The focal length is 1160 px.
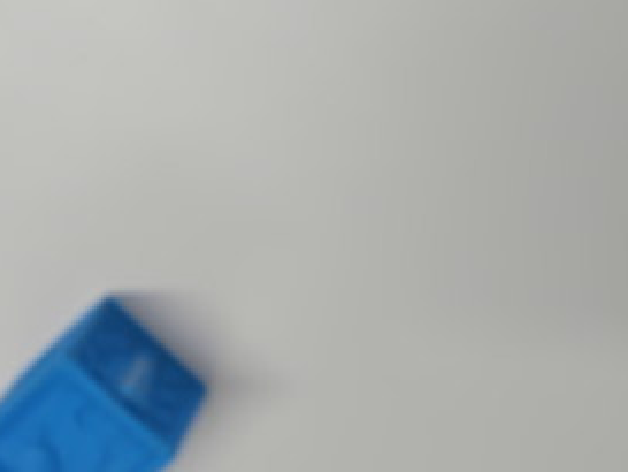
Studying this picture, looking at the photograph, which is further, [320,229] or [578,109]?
[320,229]

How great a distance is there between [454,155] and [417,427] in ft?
0.354

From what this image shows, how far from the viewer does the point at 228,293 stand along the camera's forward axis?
0.441 metres

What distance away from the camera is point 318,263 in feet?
1.418

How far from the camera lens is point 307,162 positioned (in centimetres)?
42.1

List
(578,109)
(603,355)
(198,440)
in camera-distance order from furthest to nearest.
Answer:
(198,440) > (603,355) > (578,109)

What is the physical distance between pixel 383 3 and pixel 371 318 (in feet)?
0.384

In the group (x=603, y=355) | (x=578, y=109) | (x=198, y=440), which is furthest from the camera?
(x=198, y=440)

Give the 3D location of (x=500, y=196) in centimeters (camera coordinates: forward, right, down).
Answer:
(41.5, 6.7, -1.4)

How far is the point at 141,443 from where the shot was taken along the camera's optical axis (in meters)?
0.406

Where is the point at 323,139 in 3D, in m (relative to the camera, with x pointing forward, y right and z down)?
(0.418, 0.003, -0.035)

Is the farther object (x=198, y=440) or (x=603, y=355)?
(x=198, y=440)

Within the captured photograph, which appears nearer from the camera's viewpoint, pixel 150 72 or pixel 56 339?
pixel 150 72

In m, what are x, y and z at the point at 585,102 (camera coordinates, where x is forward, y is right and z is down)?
(0.401, 0.095, -0.047)

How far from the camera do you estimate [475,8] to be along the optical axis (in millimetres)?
396

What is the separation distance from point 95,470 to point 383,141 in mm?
150

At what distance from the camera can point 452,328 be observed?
0.433 meters

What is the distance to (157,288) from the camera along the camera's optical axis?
444mm

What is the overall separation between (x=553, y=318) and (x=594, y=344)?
0.019 meters

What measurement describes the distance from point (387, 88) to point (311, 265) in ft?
0.238

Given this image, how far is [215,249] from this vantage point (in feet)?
1.430

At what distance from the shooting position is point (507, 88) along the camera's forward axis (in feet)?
1.322

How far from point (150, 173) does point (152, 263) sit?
0.113 ft
